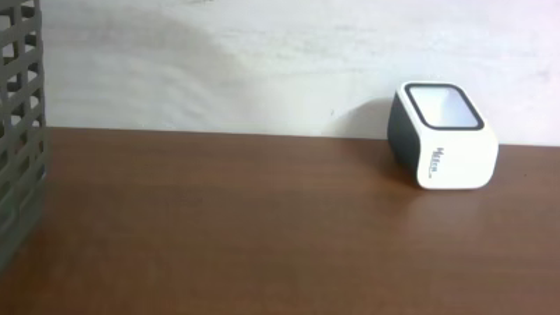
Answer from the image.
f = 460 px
Which object lies further away from the lens, the spot at pixel x=496, y=41 or the spot at pixel x=208, y=232? Format: JSON Answer: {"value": "spot at pixel x=496, y=41"}
In this picture, how far from the camera is the spot at pixel x=327, y=2, in mm? Format: JSON Answer: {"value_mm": 575}
500 millimetres — is the spot at pixel x=277, y=258 closer than that to the camera? Format: JSON Answer: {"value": true}
What distance separates the spot at pixel x=17, y=273 from the camera, in mm? Format: JSON Answer: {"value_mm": 339}
At what distance from the camera does the spot at pixel x=192, y=285 appear, in mm? Format: JSON Answer: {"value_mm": 352}
Depth reading at the spot at pixel x=376, y=4, in mm? Format: JSON Answer: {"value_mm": 582}
Give an estimate of the distance between the spot at pixel x=327, y=2 and the spot at pixel x=192, y=285. Answer in mm. Format: JSON Answer: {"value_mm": 386}
Give an estimate of the distance between the spot at pixel x=277, y=258 and the spot at pixel x=376, y=4. Answer in mm. Format: JSON Answer: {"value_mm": 351}
